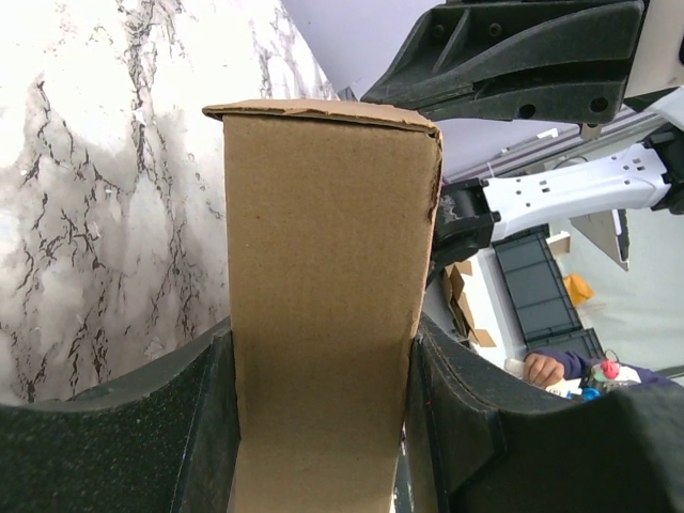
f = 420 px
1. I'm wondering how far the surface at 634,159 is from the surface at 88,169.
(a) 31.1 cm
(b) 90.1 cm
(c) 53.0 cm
c
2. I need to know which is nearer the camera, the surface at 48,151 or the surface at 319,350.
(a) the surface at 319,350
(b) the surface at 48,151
a
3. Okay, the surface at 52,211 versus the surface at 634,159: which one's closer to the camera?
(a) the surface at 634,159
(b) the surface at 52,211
b
